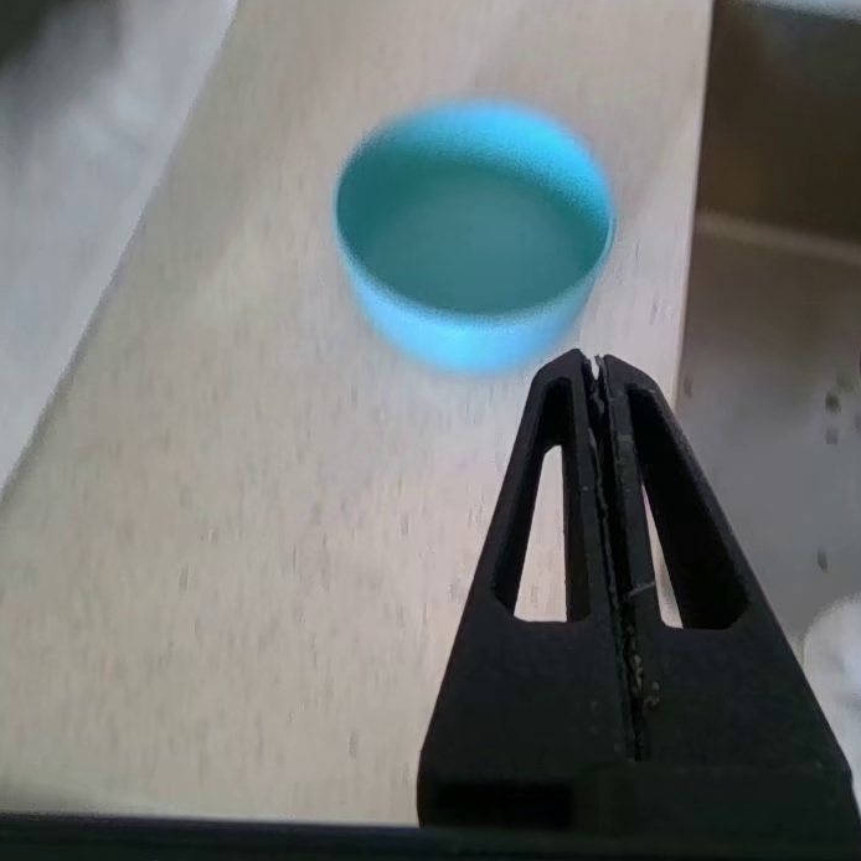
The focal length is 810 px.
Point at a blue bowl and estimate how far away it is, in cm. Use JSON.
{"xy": [473, 211], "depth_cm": 36.6}
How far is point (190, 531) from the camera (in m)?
0.30
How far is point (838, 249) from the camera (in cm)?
58.4
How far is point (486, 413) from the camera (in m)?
0.34
